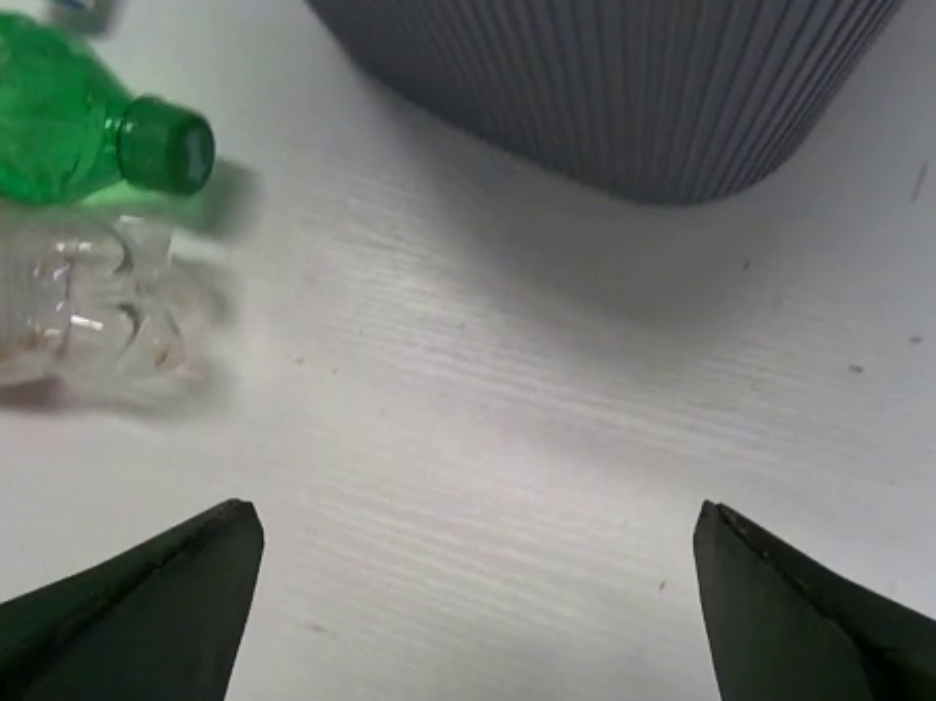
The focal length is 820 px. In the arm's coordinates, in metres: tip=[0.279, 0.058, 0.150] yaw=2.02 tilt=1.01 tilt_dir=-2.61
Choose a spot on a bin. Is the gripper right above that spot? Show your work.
Bin: pixel (636, 36)
Where the gripper would land: (541, 523)
Gap right in the picture ≈ 0.030 m
Gap up in the picture ≈ 0.094 m
Picture right, in the arm's axes = (cos(yaw), sin(yaw)) = (cos(2.02), sin(2.02)) = (-0.434, 0.901)
Picture up, in the arm's axes = (-sin(yaw), cos(yaw)) = (-0.901, -0.434)
Move = gap right × picture right + gap up × picture up = 0.030 × (-0.434, 0.901) + 0.094 × (-0.901, -0.434) = (-0.098, -0.014) m
Goal = tip + move = (0.279, 0.058) + (-0.098, -0.014) = (0.181, 0.044) m
Distance to move = √((-0.098)² + (-0.014)²) = 0.099 m
Lined up (within 0.02 m)? 0.099 ≥ 0.02, so no
